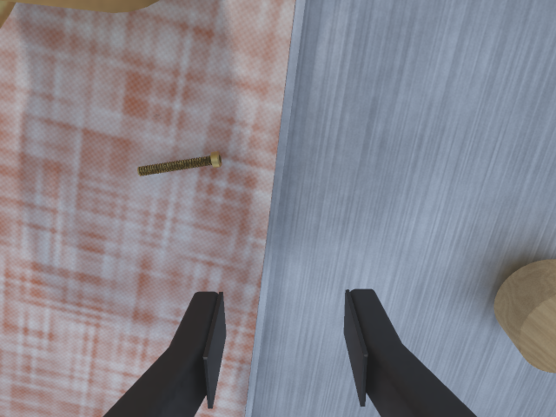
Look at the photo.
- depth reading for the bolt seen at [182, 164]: 6.4 inches
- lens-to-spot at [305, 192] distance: 6.7 inches
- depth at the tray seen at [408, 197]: 6.7 inches
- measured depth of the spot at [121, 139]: 6.5 inches
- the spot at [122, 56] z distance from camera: 6.0 inches
